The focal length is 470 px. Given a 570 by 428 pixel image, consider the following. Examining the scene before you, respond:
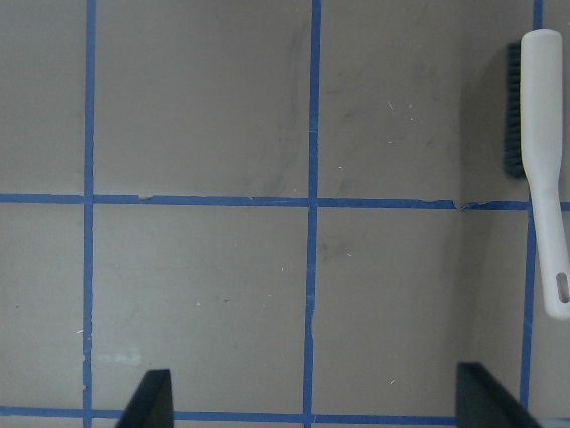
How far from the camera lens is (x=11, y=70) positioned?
19.31 inches

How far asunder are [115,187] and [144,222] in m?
0.048

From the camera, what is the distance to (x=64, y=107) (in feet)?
1.620

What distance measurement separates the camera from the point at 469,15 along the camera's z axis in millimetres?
490

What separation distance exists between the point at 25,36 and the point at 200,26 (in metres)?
0.188

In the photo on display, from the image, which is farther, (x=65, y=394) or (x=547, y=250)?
(x=65, y=394)

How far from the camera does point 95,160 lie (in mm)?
498

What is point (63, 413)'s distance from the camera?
0.515 meters

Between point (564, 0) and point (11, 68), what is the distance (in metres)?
0.589

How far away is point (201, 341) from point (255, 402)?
0.292ft

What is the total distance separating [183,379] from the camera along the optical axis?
1.687 feet

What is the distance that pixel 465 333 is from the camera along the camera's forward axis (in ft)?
1.684

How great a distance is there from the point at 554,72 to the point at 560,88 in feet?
0.055

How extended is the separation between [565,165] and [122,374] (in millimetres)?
530

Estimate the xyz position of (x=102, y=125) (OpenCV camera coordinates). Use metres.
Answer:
(-0.196, -0.095, 0.495)

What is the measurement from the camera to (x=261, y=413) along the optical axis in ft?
1.698

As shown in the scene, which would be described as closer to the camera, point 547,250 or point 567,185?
point 547,250

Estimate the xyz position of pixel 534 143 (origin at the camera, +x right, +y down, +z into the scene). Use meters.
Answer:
(0.238, -0.067, 0.450)

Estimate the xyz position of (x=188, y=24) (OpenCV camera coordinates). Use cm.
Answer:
(-10.2, -20.0, 48.9)

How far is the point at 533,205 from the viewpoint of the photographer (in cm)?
45.6

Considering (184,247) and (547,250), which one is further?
(184,247)
